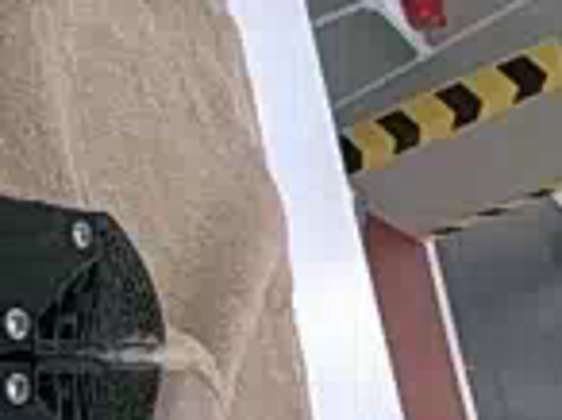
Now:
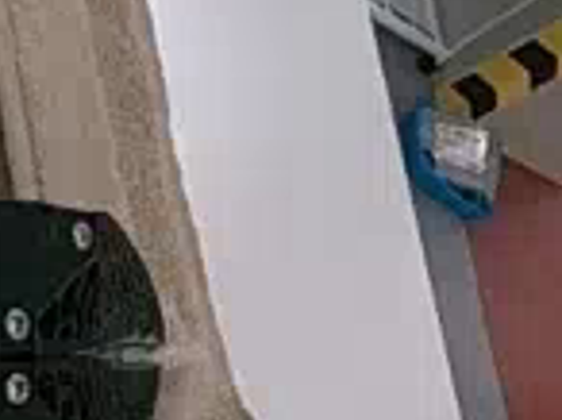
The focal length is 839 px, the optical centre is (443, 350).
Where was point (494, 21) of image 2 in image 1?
[364, 90]
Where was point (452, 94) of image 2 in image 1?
hidden
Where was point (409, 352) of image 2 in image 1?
[383, 388]
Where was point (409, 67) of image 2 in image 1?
hidden
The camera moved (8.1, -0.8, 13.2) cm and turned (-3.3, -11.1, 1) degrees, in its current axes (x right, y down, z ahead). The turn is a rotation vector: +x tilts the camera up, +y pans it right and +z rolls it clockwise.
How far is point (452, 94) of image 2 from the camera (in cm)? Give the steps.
In image 1: hidden, so can't triangulate
Depth ≈ 229.3 cm
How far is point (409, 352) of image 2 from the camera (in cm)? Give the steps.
In image 1: (383, 388)
Lens distortion: small
Without the rotation = (383, 388) rotated by (3.3, 11.1, -1) degrees = (546, 339)
Disparity in x = 546 - 409 = 137 px
Pixels from centre = 546 - 443 = 103 px
Depth = (focal length × move right - pixels from centre × move ahead) / disparity = (839 × 8.1 - 103 × 13.2) / 137 = (6795.9 - 1359.6) / 137 = 5436.3 / 137 = 39.7 cm
